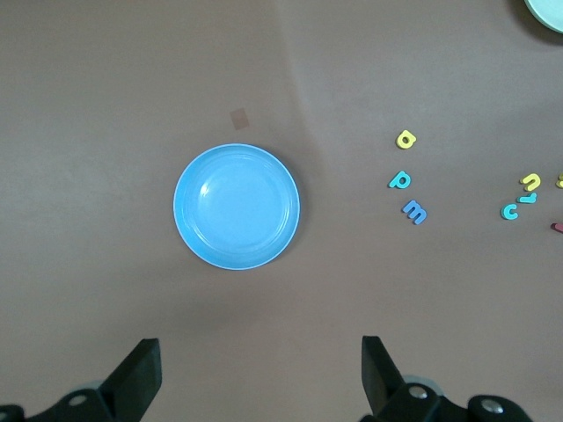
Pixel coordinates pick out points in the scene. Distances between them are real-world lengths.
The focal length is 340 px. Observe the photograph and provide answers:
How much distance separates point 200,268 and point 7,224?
0.332 m

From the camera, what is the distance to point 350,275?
0.565 metres

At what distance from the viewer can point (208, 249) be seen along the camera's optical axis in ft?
1.814

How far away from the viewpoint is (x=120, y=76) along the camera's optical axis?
1.755 feet

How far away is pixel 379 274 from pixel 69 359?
0.557 metres

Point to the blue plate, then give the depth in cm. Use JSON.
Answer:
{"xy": [237, 206], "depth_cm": 55.0}

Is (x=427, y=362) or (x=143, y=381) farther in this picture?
(x=427, y=362)

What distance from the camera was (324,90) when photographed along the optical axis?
532mm

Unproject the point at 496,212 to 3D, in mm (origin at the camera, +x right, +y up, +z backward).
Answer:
(344, 4, -548)

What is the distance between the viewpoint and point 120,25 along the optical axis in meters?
0.526

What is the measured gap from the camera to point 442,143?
53.7 centimetres

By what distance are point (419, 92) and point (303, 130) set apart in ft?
0.619

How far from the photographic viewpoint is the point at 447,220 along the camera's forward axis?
1.808ft

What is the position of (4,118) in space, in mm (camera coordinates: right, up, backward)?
(-451, 156, -546)

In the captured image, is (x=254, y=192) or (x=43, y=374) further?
(x=43, y=374)

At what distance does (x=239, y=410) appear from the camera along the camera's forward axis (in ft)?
1.963

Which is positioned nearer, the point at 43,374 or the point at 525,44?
the point at 525,44

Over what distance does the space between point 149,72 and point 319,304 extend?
1.526 ft
